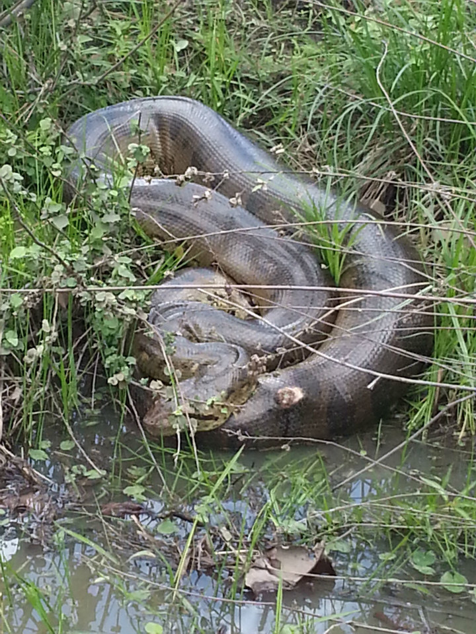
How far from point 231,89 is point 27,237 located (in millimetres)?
1832

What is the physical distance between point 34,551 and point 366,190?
7.92ft

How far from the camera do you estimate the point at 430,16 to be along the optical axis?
448 cm

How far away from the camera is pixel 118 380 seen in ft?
10.0

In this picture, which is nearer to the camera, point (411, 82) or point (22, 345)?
point (22, 345)

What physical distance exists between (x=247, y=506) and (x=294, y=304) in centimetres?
115

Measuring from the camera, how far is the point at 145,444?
316 centimetres

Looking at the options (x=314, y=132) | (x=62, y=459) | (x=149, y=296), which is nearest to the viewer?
(x=62, y=459)

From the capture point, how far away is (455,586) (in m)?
2.50

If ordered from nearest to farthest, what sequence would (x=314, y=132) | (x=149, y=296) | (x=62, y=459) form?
(x=62, y=459) < (x=149, y=296) < (x=314, y=132)

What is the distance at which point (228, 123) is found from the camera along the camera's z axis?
4648 mm

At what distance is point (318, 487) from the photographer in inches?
117

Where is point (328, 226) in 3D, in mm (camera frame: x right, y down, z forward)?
(394, -397, 3846)

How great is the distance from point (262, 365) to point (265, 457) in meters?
0.35

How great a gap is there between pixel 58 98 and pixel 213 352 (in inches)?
69.7

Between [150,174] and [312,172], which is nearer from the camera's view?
[312,172]

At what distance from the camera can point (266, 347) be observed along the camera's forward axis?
356 cm

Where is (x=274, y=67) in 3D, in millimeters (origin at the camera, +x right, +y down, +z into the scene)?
(199, -1384, 4875)

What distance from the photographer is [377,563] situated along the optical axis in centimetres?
264

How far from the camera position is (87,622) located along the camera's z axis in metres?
2.40

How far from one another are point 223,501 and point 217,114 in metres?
2.44

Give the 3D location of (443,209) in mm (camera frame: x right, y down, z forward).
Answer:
(880, -459, 3768)
